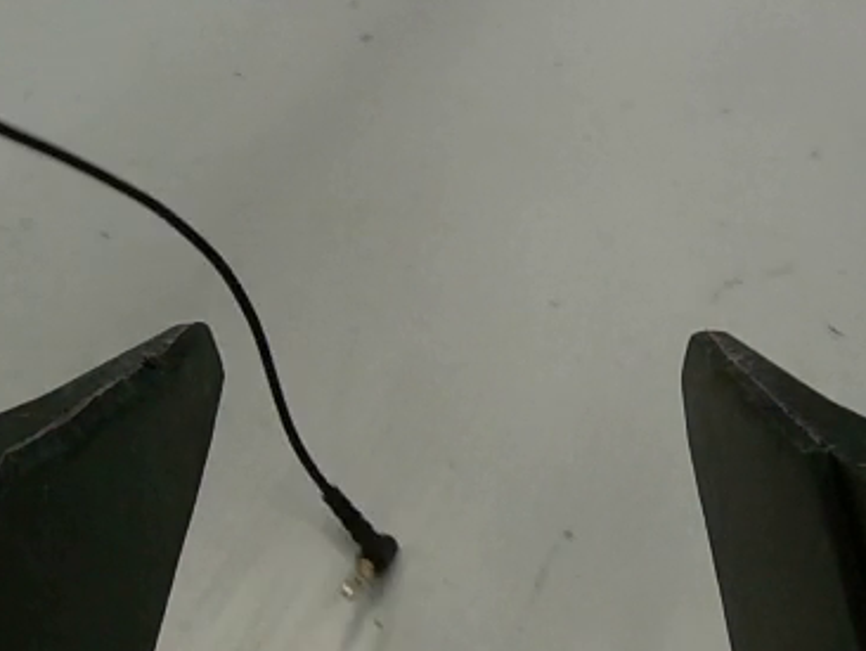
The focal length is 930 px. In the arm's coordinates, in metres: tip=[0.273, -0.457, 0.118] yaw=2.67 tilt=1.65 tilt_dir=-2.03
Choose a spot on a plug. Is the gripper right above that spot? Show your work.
Plug: pixel (375, 550)
Where the gripper would land: (393, 600)
Gap right in the picture ≈ -0.005 m
Gap up in the picture ≈ 0.011 m
Picture right, in the arm's axes = (cos(yaw), sin(yaw)) = (cos(2.67), sin(2.67)) = (-0.891, 0.454)
Picture up, in the arm's axes = (-sin(yaw), cos(yaw)) = (-0.454, -0.891)
Move = gap right * picture right + gap up * picture up = -0.005 * (-0.891, 0.454) + 0.011 * (-0.454, -0.891) = (-0.001, -0.012) m
Goal = tip + move = (0.273, -0.457) + (-0.001, -0.012) = (0.272, -0.469) m
Distance to move = sqrt((-0.001)^2 + (-0.012)^2) = 0.012 m
Lined up (within 0.02 m)? 0.012 < 0.02, so yes
